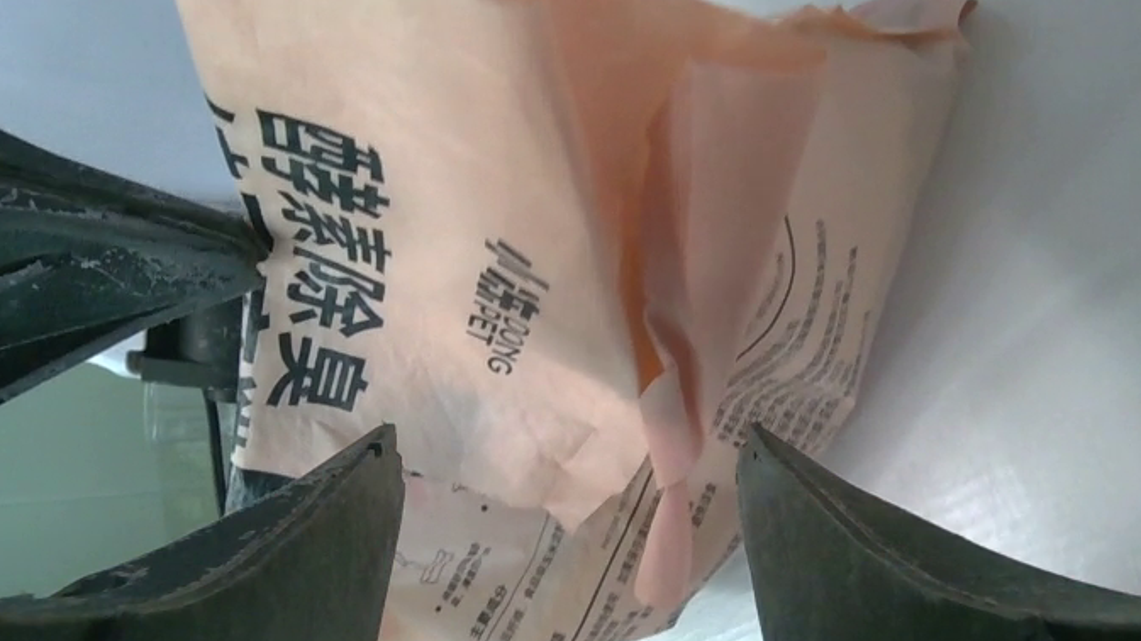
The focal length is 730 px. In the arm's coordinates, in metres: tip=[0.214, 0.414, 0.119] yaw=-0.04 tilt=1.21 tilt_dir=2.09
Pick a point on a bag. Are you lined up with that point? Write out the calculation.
Bag: at (545, 146)
Where the gripper would land if lowered straight down: (666, 435)
Error right in the picture ≈ 0.018 m (measured parallel to the ground, though from here the point appears left of the landing spot)
Error up in the picture ≈ 0.053 m
Picture right, in the arm's axes = (cos(yaw), sin(yaw)) = (cos(-0.04), sin(-0.04)) = (0.999, -0.040)
Picture up, in the arm's axes = (-sin(yaw), cos(yaw)) = (0.040, 0.999)
Move = error right × picture right + error up × picture up = 0.018 × (0.999, -0.040) + 0.053 × (0.040, 0.999) = (0.020, 0.052) m
Target = tip + move = (0.214, 0.414) + (0.020, 0.052) = (0.234, 0.466) m
Length of the move = √(0.020² + 0.052²) = 0.056 m
Lined up (within 0.02 m)? 0.056 ≥ 0.02, so no
